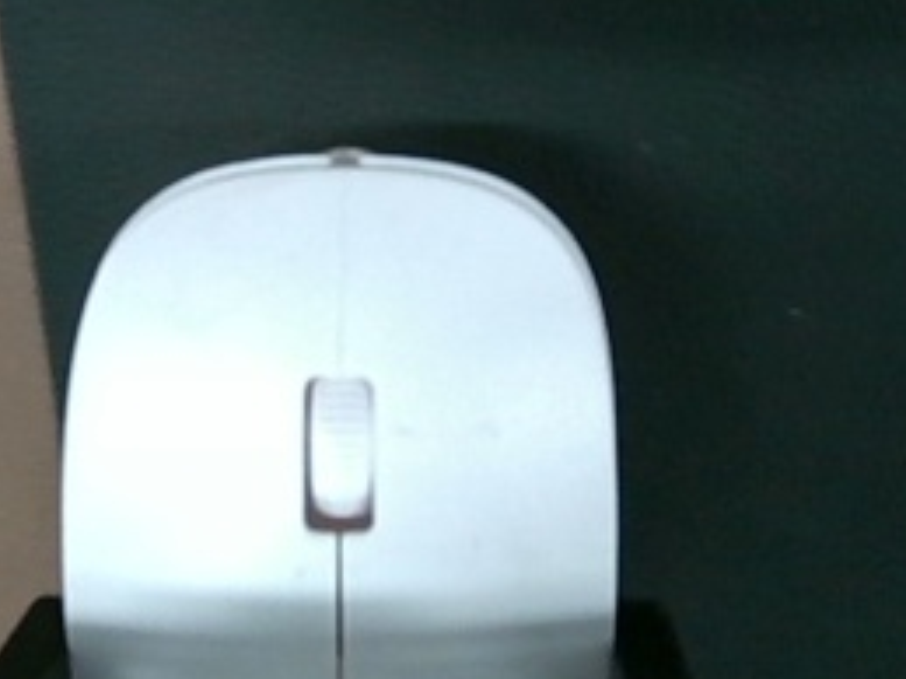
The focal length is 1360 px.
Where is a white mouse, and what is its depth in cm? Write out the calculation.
Pixel: (337, 439)
Endpoints: (64, 588), (613, 588)
Apparent size = 613 - 64 = 549 px
Real size ~ 5.6 cm
Distance = focal length * real size / apparent size = 1360 * 5.6 / 549 = 13.9 cm
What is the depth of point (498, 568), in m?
0.137
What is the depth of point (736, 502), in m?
0.178
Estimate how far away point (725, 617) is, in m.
0.183
